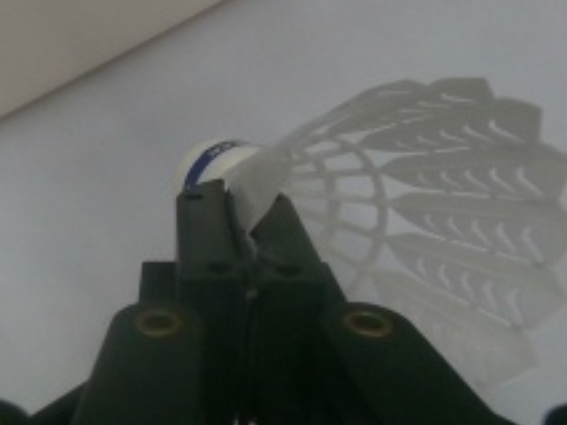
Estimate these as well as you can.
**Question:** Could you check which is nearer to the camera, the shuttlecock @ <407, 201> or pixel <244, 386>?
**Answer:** Pixel <244, 386> is closer.

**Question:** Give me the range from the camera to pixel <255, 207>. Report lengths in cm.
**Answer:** Around 10.6cm.

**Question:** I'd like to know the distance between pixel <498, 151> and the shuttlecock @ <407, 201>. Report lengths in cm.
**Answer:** 2.3cm or so.

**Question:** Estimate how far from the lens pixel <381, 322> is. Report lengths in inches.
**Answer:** That's 3.0in.

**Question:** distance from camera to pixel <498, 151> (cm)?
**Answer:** 13.9cm, roughly.

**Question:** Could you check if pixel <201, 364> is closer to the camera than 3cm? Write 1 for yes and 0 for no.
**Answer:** 0

